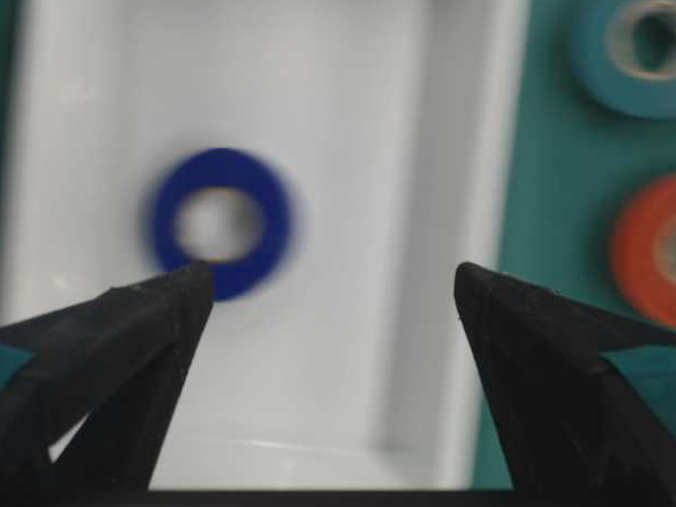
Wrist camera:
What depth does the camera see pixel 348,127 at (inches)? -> 13.8
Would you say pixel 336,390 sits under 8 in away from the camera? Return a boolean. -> False
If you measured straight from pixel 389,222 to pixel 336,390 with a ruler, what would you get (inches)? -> 3.5
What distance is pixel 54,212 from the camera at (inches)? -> 13.6
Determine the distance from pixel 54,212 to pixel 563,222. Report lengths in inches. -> 9.8
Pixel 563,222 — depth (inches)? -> 13.5
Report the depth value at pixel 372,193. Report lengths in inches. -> 13.8
